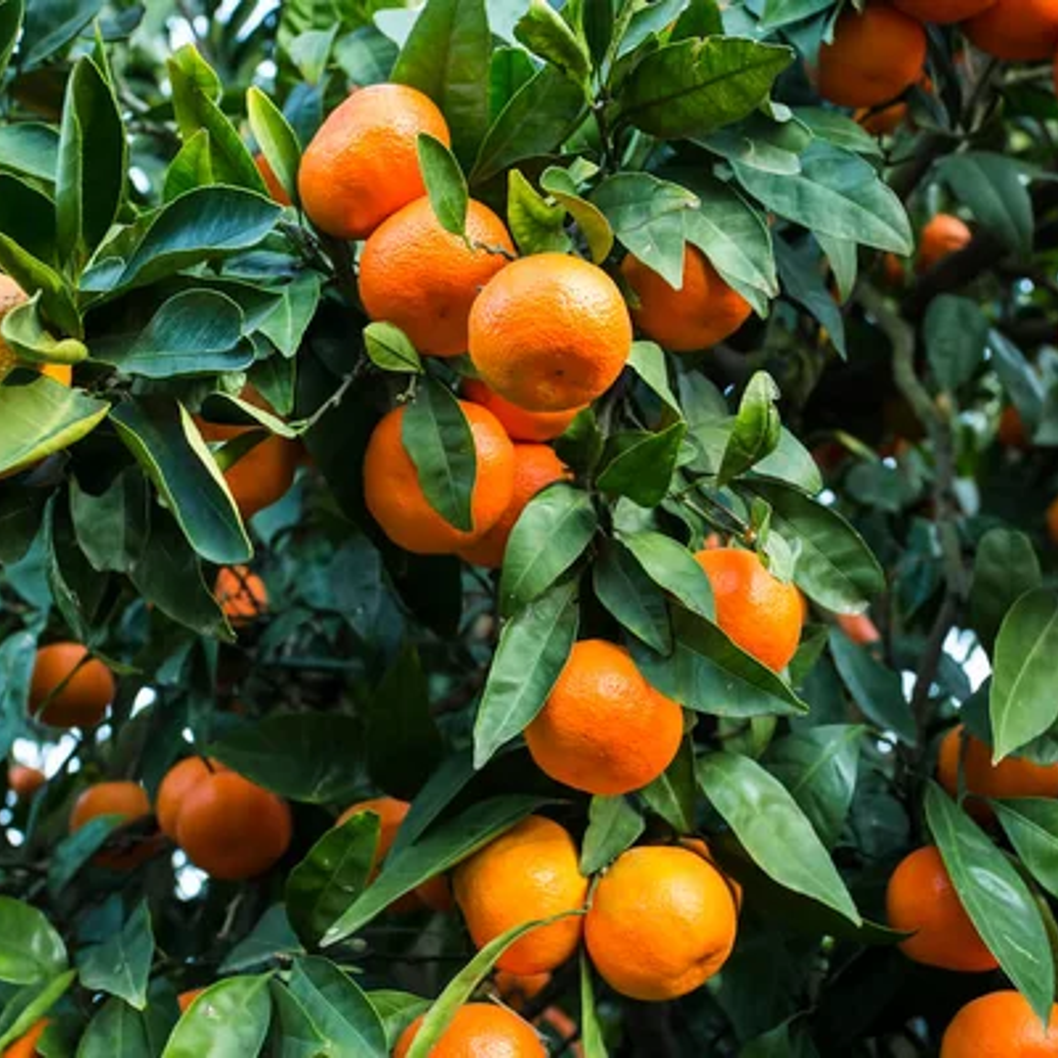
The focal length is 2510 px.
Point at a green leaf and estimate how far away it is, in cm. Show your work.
Location: (993, 900)
Endpoints: (929, 784), (1051, 1009)
Apparent size = √((1051 − 929)² + (1009 − 784)²) = 256 px
Actual size ≈ 10.0 cm
Distance from the camera = focal length × actual size / apparent size = 2510 × 10.0 / 256 = 98.0 cm
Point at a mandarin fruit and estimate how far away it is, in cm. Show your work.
Location: (604, 723)
Endpoints: (569, 654), (636, 789)
Apparent size = √((636 − 569)² + (789 − 654)²) = 151 px
Actual size ≈ 5.4 cm
Distance from the camera = focal length × actual size / apparent size = 2510 × 5.4 / 151 = 89.8 cm
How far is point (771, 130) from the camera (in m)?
0.996
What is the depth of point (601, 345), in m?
0.874
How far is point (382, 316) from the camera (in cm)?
92.4
